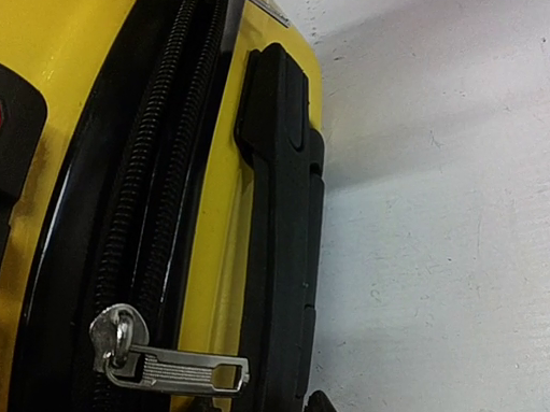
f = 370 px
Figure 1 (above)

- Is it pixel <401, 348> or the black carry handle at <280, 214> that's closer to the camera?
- The black carry handle at <280, 214>
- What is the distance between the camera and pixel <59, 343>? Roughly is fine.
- 63 mm
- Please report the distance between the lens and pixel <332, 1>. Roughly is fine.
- 270 mm
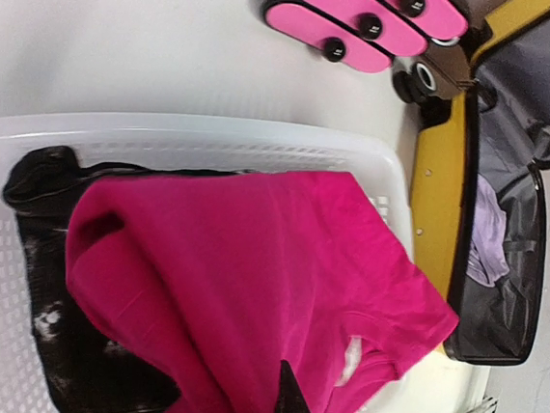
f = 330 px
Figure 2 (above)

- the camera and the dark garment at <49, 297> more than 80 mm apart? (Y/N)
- Y
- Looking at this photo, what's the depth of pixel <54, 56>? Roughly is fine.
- 227 mm
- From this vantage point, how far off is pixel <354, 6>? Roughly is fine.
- 289 mm
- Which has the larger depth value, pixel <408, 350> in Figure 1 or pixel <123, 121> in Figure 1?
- Pixel <408, 350> in Figure 1
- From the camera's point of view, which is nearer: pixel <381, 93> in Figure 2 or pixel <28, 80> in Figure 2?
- Pixel <28, 80> in Figure 2
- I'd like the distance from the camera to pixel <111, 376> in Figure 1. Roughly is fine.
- 64 mm
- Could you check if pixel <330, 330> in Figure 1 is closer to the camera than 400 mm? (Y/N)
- Y
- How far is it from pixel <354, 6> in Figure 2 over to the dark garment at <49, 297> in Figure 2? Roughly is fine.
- 371 mm
